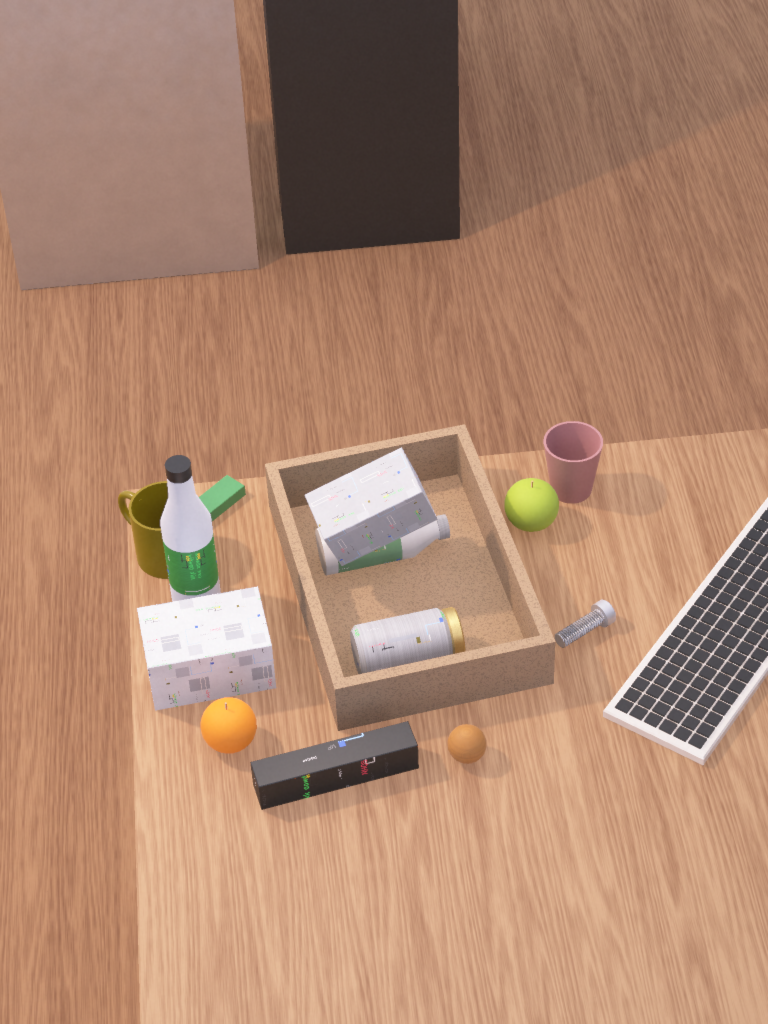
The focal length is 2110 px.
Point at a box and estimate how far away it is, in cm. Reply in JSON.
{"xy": [334, 765], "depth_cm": 233.9}
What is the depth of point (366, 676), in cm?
238.6
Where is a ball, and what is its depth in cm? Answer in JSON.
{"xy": [467, 744], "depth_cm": 235.8}
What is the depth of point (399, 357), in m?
3.83
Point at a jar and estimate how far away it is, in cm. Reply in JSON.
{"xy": [406, 639], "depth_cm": 243.8}
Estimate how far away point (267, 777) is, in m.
2.33
